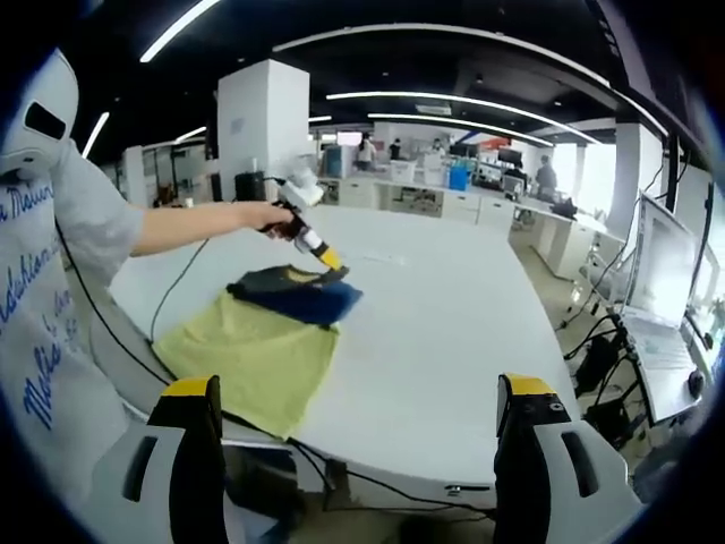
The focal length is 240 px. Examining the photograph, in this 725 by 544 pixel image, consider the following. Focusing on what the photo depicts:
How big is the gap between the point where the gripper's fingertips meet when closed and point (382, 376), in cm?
25.8

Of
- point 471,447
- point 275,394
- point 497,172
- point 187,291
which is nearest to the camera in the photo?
point 471,447

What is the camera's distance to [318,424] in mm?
280

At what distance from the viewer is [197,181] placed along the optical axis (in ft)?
15.65

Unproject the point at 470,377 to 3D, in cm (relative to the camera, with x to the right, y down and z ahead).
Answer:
(18.8, 17.5, 34.2)

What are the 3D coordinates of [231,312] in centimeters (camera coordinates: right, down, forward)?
(-28.0, 8.7, 47.8)

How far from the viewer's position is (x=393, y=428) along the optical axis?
27.4cm

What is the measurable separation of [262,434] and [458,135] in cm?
685.4

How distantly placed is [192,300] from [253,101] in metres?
3.13

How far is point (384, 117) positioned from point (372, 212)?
596.5 cm

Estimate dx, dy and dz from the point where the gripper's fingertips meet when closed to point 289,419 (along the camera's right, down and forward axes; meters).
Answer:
(-0.106, 0.147, 0.150)

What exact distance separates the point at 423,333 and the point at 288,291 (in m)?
0.33

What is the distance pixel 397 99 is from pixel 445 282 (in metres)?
5.92

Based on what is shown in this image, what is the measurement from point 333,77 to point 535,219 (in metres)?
4.28

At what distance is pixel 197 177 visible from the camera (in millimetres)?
4789

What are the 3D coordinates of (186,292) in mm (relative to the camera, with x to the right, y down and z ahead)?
(-480, 55, 549)

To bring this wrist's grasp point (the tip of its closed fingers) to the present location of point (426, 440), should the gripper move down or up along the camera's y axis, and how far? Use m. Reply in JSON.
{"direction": "down", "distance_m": 0.167}

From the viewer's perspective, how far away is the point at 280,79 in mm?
2352

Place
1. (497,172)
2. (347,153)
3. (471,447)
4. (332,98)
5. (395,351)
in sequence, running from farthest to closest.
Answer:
(332,98)
(497,172)
(347,153)
(395,351)
(471,447)

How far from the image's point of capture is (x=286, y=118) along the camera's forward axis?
2750mm

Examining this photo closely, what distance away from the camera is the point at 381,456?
23.8 centimetres

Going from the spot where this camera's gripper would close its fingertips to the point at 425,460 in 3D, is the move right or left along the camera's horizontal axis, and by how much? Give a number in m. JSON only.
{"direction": "right", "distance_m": 0.074}

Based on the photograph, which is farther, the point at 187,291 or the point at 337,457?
the point at 187,291

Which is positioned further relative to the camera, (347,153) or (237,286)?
(347,153)

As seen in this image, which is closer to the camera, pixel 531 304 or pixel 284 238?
pixel 284 238

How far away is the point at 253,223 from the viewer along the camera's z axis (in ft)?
1.24

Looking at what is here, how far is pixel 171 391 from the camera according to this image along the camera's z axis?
7.0cm
